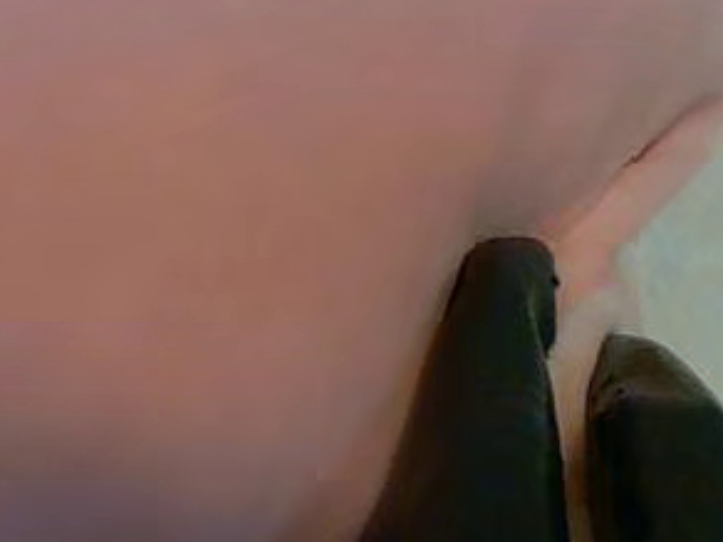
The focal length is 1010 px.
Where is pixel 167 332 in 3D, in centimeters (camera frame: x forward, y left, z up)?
(7.0, 1.3, -0.4)

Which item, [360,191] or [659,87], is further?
[659,87]

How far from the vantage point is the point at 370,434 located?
74mm

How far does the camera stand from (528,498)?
2.48 inches

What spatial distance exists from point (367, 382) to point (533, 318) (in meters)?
0.014

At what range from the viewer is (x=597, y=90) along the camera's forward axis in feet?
0.335

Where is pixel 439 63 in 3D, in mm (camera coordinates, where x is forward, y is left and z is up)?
(85, -7, 18)

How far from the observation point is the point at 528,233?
0.089 metres

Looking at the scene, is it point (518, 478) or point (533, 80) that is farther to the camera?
point (533, 80)

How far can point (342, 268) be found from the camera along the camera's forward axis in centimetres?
7.6

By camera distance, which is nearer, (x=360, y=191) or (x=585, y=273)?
(x=360, y=191)

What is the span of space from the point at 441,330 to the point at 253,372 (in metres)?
0.014

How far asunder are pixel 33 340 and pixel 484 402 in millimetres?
29

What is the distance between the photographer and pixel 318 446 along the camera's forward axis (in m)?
0.071

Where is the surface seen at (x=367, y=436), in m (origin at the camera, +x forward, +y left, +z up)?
(0.074, -0.001, -0.012)

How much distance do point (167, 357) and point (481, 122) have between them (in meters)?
0.034

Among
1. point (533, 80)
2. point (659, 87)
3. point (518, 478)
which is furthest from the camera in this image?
point (659, 87)

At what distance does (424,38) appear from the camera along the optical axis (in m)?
0.085

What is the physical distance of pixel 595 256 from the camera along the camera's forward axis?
4.98 inches

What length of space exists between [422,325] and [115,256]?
2.3 centimetres

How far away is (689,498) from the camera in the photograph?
0.211ft

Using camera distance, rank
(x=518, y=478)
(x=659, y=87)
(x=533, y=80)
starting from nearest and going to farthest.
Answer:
(x=518, y=478)
(x=533, y=80)
(x=659, y=87)
